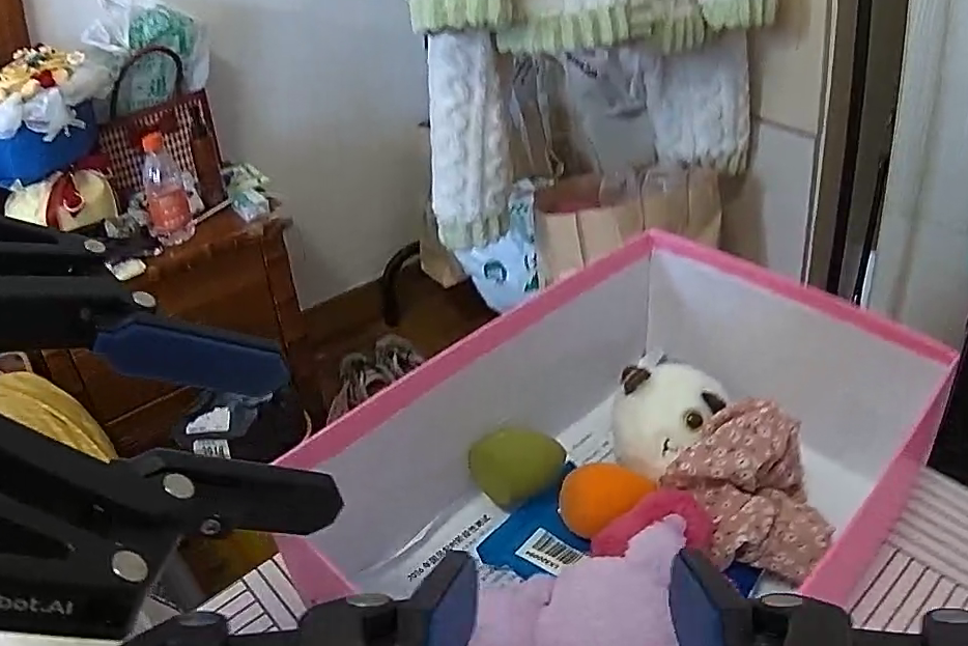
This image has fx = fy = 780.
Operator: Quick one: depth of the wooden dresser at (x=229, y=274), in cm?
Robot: 109.5 cm
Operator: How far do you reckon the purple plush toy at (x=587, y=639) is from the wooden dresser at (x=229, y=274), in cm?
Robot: 99.0 cm
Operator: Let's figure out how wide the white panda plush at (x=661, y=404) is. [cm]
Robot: 6.1 cm
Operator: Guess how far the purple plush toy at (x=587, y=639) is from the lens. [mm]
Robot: 309 mm
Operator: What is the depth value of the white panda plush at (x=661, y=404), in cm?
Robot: 39.8 cm
